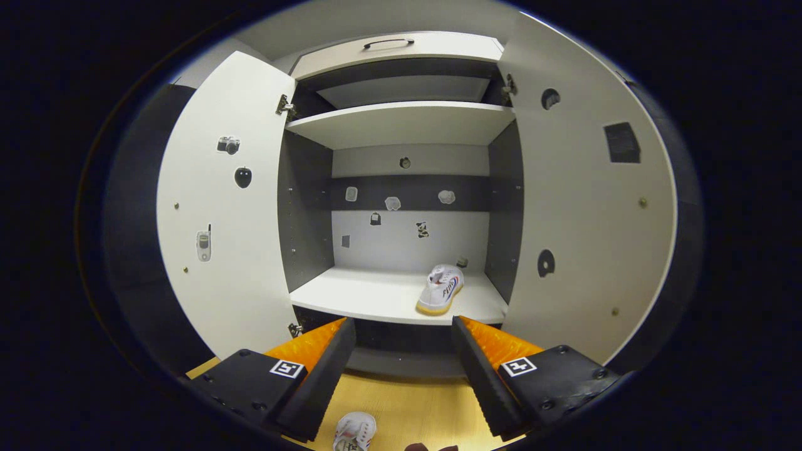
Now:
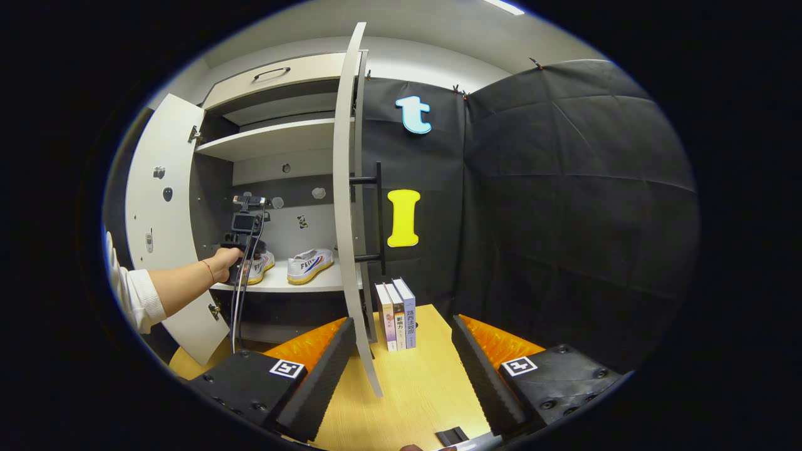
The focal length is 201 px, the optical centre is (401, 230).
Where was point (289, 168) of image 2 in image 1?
[408, 162]
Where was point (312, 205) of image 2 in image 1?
[436, 211]
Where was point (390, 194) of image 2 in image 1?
hidden
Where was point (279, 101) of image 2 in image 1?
[396, 79]
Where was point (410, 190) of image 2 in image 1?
hidden
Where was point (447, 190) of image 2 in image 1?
hidden
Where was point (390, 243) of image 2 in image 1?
hidden
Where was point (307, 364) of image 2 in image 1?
on the gripper
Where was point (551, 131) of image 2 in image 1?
out of view
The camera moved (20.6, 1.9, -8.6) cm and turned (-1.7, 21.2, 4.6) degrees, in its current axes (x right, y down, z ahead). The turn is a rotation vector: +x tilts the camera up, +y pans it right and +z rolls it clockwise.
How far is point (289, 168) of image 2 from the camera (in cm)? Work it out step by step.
In image 1: (408, 162)
Lens distortion: too large to triangulate
Depth by eye: about 63.0 cm
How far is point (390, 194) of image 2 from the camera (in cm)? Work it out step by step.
In image 1: hidden, so can't triangulate
Depth by eye: about 99.0 cm
